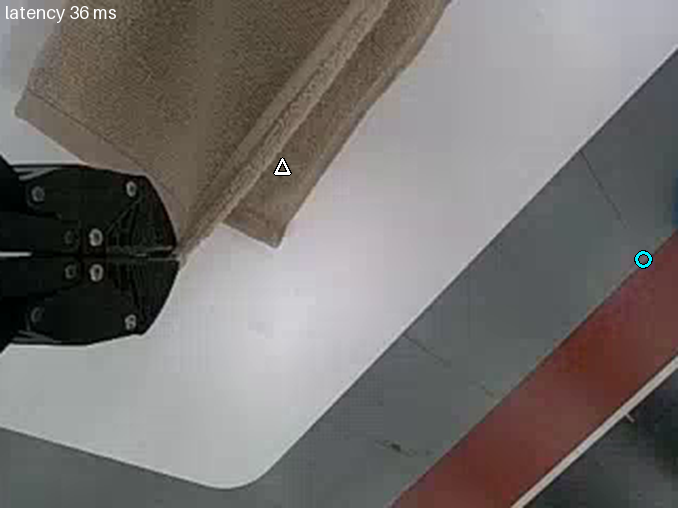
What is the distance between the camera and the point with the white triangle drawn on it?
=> 0.3 m
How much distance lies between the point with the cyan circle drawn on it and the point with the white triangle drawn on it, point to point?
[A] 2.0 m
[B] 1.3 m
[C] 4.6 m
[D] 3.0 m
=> A
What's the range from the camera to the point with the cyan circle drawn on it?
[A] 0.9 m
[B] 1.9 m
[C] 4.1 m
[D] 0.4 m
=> B
